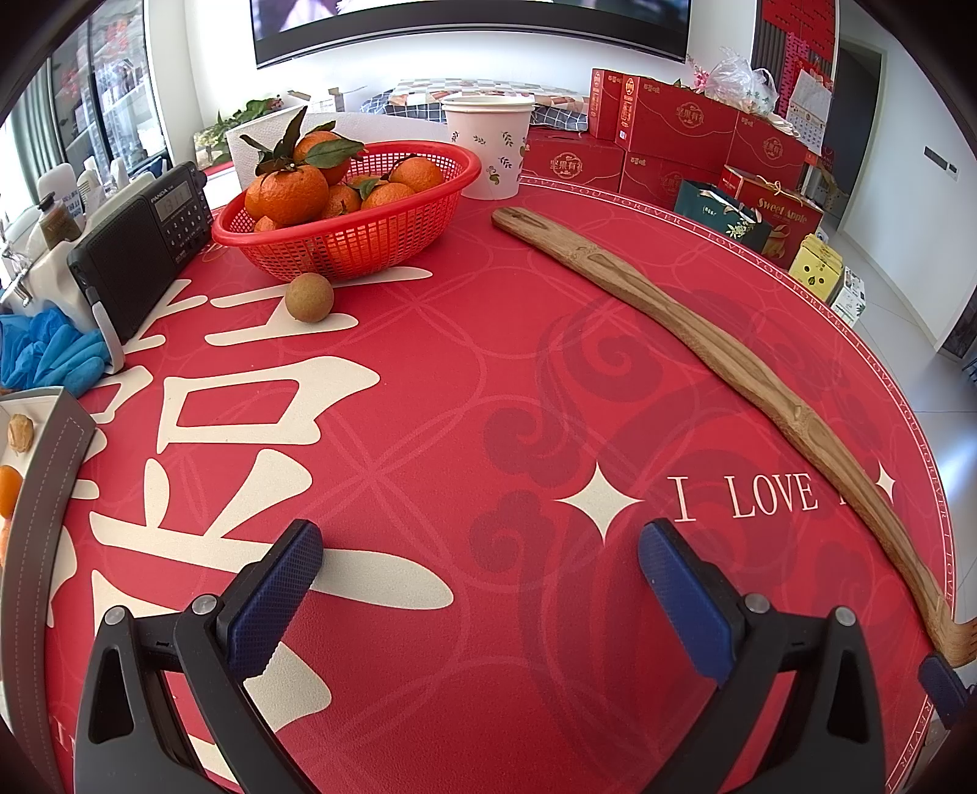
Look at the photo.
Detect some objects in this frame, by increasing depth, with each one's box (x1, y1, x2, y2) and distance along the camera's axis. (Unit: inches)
1. round brown fruit: [260, 165, 329, 226]; 6.1 in
2. round brown fruit: [284, 273, 334, 323]; 6.3 in
3. red plastic basket: [212, 140, 481, 282]; 6.4 in
4. round brown fruit: [244, 174, 267, 220]; 7.2 in
5. round brown fruit: [293, 131, 350, 186]; 7.3 in
6. round brown fruit: [361, 183, 415, 209]; 7.3 in
7. round brown fruit: [321, 184, 361, 219]; 7.5 in
8. round brown fruit: [390, 156, 444, 192]; 8.0 in
9. white paper cup: [441, 95, 535, 200]; 8.3 in
10. dark green gift box: [674, 180, 772, 253]; 33.1 in
11. red gift box: [522, 127, 625, 192]; 38.6 in
12. red gift box: [619, 152, 719, 211]; 38.9 in

